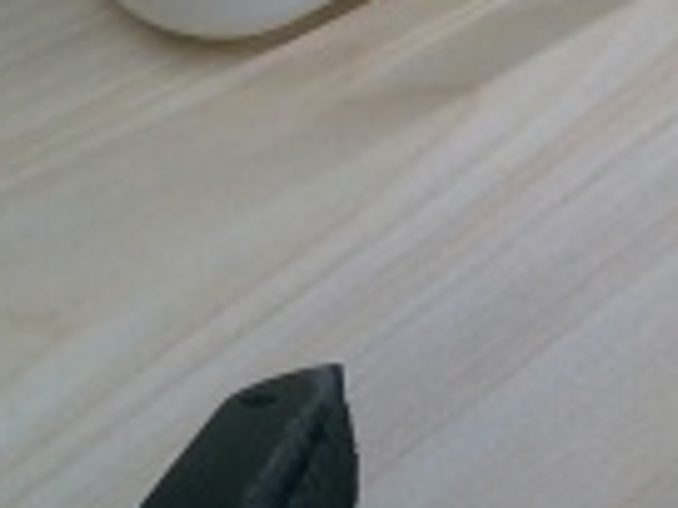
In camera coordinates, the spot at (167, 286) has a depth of 7.0 inches.
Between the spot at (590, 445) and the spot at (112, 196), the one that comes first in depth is the spot at (590, 445).
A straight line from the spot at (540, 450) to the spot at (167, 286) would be 2.5 inches long.
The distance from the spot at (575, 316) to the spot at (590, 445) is 0.9 inches.
